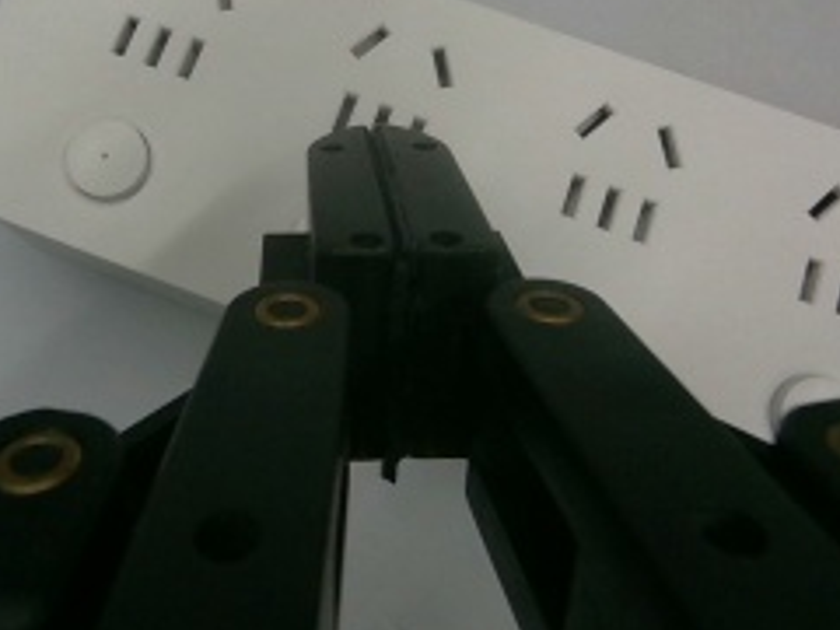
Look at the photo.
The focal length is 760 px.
To get to the round button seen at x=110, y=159, does the white power strip need to travel up or down in the frame?
Answer:
up
What horizontal direction, left or right, takes the round button to the white power strip in this picture?
Answer:
right
Is the round button less than 28 millimetres wide?
Answer:
yes
